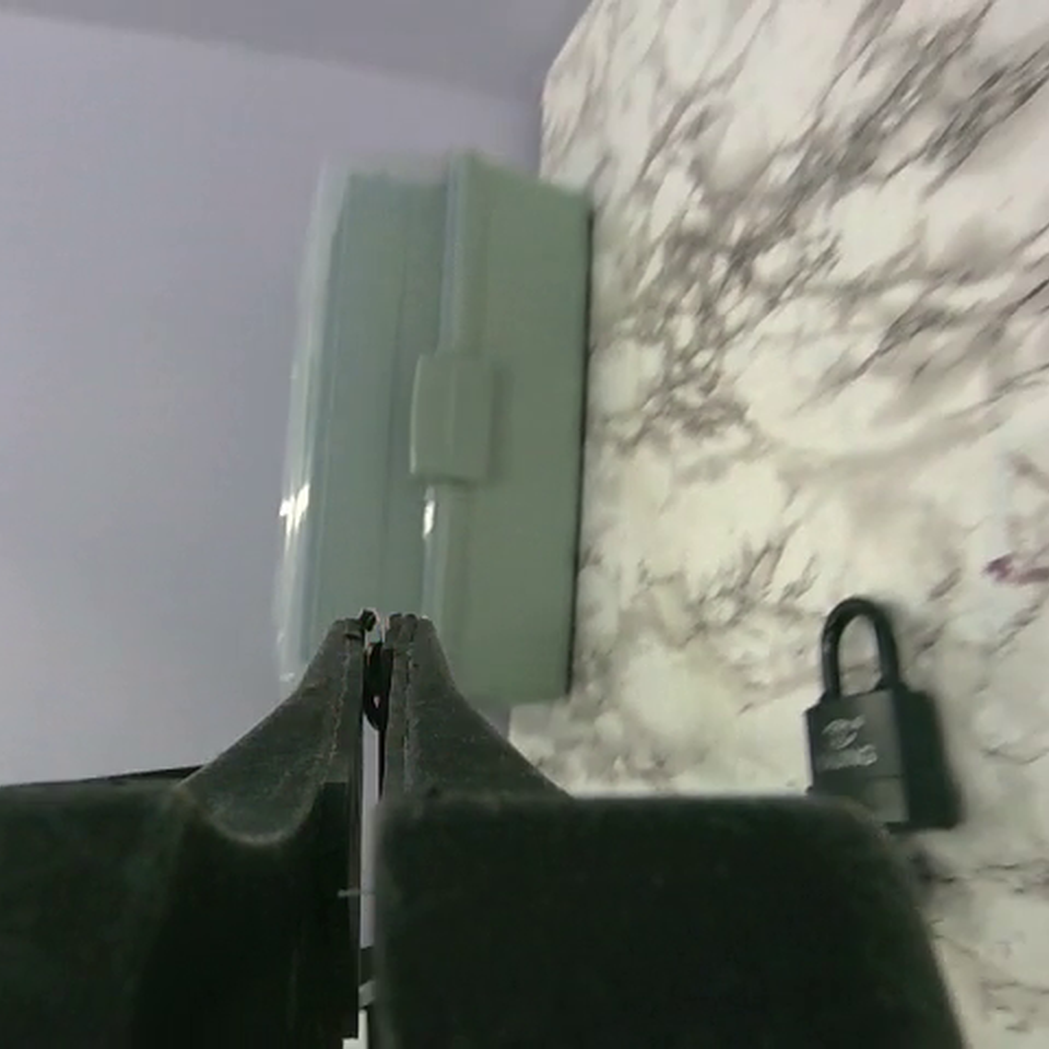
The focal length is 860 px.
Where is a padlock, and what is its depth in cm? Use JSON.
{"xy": [879, 755], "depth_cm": 29.7}
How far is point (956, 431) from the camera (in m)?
0.308
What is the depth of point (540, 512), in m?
0.630
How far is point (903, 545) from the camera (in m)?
0.328
